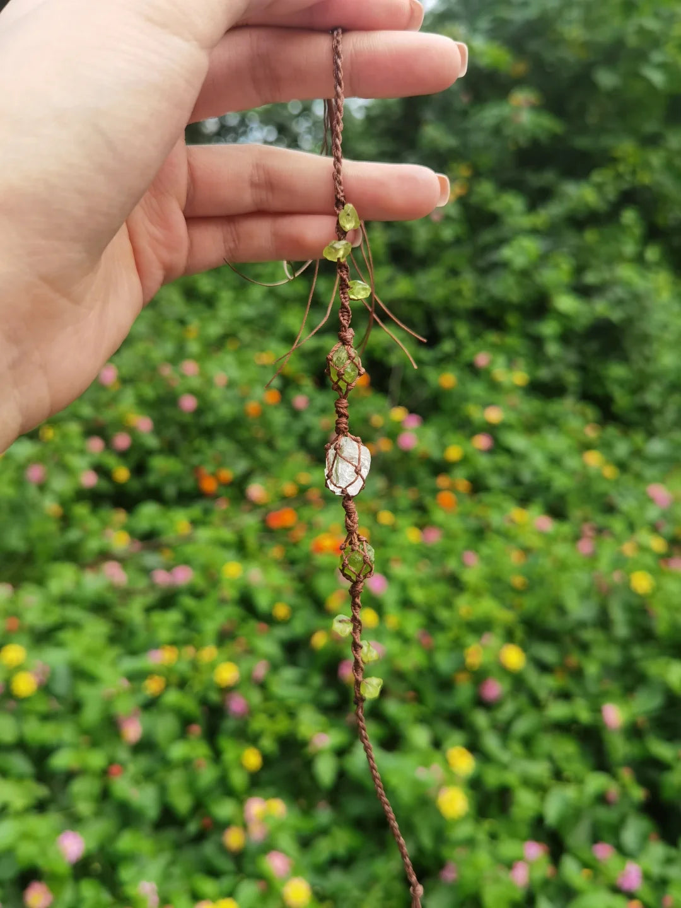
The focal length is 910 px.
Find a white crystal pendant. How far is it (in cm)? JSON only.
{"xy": [347, 466], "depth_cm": 24.5}
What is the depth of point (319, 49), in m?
0.298
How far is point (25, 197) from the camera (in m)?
0.261
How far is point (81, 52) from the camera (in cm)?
25.4
